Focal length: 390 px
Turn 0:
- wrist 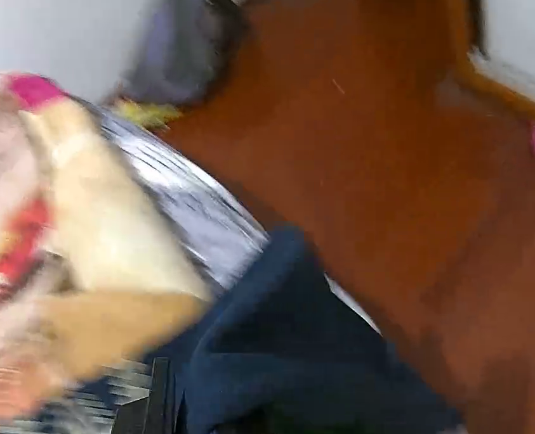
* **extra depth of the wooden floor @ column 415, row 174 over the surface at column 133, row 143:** 299 millimetres.
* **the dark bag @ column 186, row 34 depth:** 1124 millimetres.
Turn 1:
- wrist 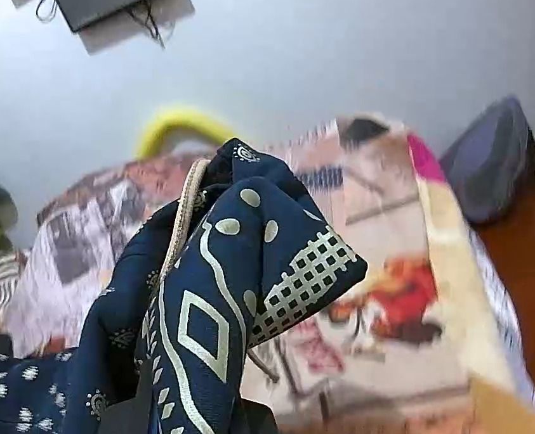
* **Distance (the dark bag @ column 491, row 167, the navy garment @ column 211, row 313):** 1341 millimetres.
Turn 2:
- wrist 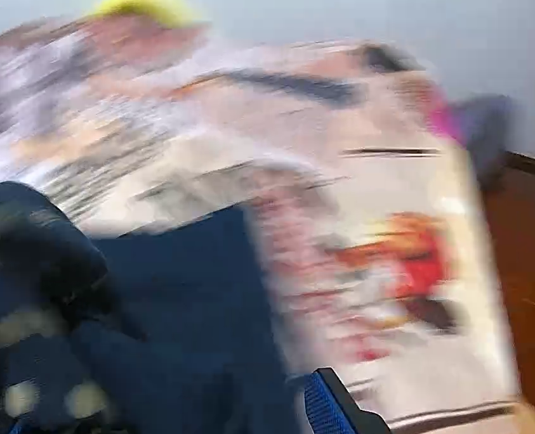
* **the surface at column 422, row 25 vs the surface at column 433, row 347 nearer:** The surface at column 433, row 347.
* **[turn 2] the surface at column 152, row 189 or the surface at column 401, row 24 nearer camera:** The surface at column 152, row 189.
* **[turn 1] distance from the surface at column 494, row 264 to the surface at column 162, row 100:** 1267 millimetres.
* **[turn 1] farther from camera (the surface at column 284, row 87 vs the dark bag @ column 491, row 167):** The surface at column 284, row 87.
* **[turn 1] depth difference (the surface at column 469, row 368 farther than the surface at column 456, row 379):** 62 millimetres.
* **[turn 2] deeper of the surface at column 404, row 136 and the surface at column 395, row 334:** The surface at column 404, row 136.
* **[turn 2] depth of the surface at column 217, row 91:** 479 millimetres.
